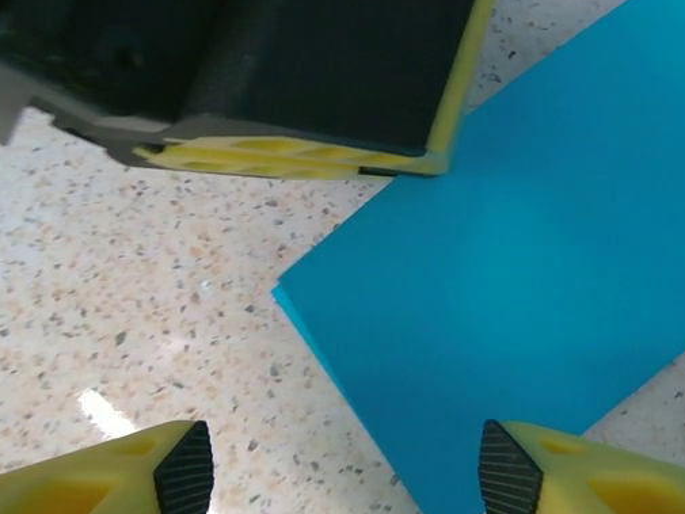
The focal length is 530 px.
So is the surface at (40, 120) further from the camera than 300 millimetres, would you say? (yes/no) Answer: no
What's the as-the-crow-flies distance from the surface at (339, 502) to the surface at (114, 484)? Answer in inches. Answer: Approximately 4.4 inches.
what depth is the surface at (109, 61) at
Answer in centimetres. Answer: About 6.1 centimetres from the camera.
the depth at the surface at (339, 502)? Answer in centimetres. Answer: Around 16.5 centimetres.
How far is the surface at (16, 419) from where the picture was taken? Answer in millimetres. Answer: Around 187 millimetres.
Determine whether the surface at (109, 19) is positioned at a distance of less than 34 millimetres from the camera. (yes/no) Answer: no
